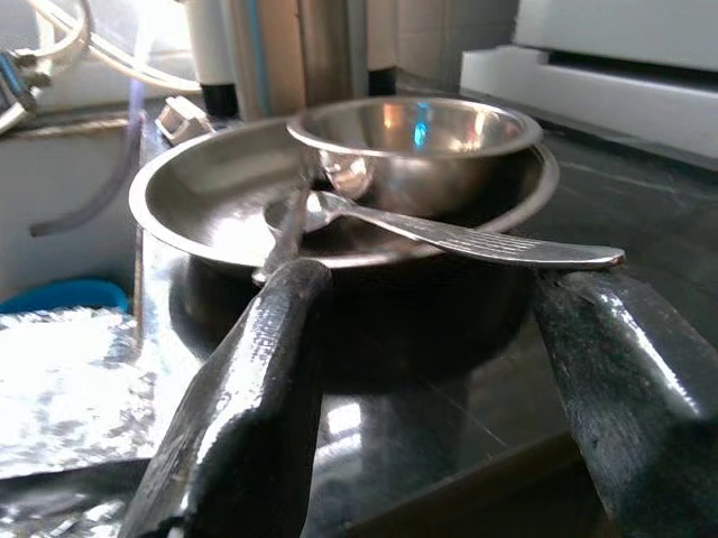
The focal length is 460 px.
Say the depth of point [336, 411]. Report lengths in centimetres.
Its depth is about 13.0 centimetres.

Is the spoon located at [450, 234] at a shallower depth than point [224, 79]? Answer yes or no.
Yes

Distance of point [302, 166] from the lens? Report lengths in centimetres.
Close to 25.8 centimetres.

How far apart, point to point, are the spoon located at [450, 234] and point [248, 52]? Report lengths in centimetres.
Just about 26.6 centimetres.

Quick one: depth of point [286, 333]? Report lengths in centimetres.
The depth is 6.6 centimetres.

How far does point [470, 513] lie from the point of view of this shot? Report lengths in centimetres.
Around 11.4 centimetres.

